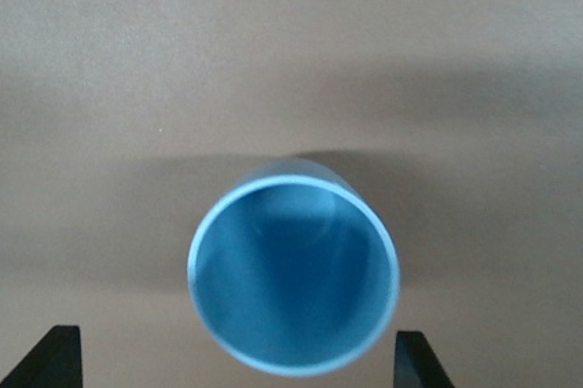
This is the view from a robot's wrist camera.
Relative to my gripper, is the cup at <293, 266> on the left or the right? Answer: right
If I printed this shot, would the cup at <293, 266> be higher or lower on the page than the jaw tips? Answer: higher
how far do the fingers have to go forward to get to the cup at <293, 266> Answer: 12.1 centimeters
